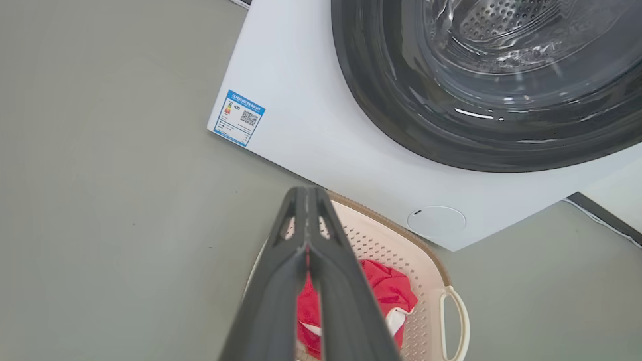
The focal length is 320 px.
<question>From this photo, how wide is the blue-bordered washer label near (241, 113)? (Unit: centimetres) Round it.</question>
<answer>around 7cm</answer>
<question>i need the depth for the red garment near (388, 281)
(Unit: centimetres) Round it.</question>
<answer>around 50cm</answer>
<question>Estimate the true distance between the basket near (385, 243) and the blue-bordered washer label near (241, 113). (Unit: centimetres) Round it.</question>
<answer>around 33cm</answer>
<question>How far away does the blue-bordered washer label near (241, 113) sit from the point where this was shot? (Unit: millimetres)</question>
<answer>around 560mm</answer>
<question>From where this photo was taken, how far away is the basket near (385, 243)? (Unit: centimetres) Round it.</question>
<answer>around 54cm</answer>
